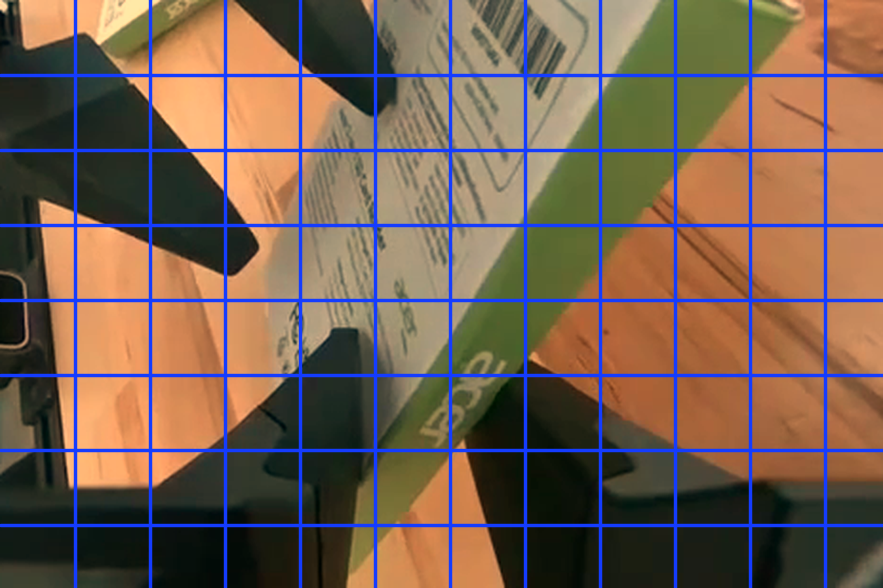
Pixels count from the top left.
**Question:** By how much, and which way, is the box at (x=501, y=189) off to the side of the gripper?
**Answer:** right 0.006 m

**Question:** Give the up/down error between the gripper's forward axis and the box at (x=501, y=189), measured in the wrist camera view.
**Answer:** up 0.037 m

